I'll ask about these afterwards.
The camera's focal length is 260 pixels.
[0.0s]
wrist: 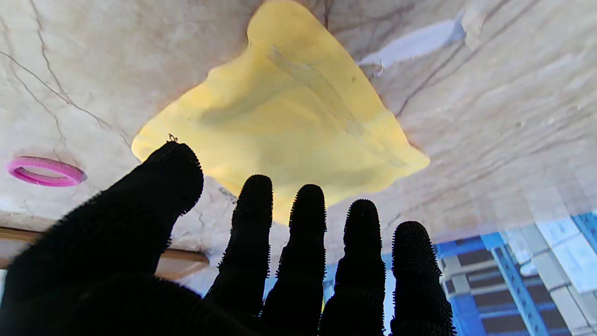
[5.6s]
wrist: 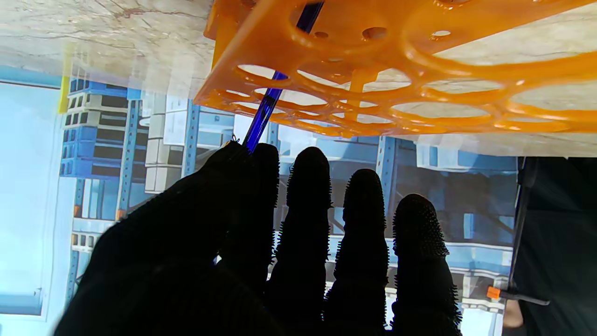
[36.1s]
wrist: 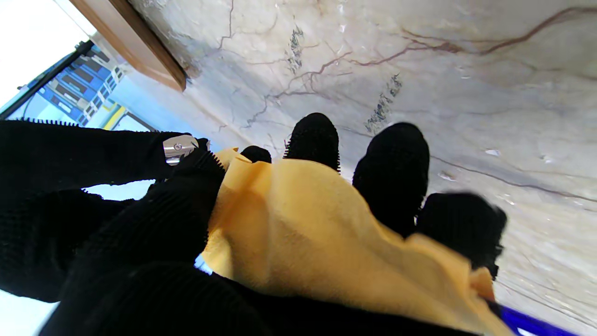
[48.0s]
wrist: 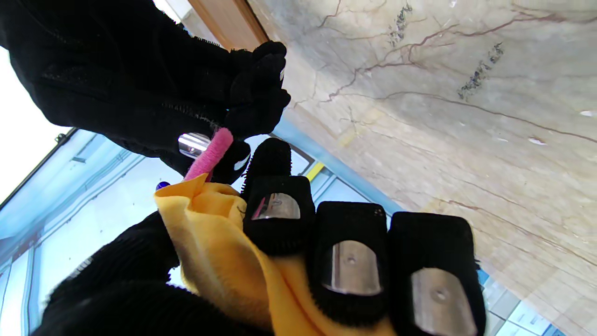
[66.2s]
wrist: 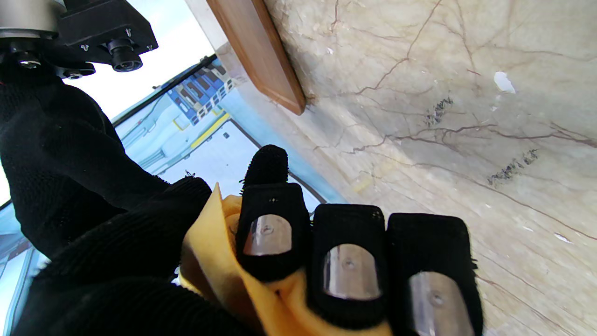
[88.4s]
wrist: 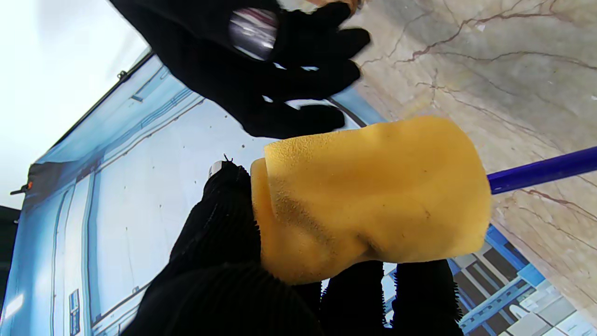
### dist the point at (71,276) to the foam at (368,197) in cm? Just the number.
85.8

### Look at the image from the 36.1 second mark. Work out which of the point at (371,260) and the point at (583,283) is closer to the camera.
point at (371,260)

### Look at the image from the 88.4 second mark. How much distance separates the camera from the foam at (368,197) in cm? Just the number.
7.6

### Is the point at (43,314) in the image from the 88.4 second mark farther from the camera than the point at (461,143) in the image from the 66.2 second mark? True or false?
True

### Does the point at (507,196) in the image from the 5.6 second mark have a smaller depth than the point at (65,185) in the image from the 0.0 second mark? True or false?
False

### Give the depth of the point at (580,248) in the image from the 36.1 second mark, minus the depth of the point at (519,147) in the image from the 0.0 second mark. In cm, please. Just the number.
-7.4

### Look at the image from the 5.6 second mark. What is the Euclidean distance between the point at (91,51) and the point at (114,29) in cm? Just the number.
9.5

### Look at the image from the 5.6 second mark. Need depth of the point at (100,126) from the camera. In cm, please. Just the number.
43.8

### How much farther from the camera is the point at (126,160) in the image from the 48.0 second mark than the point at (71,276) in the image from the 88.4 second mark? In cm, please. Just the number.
20.5

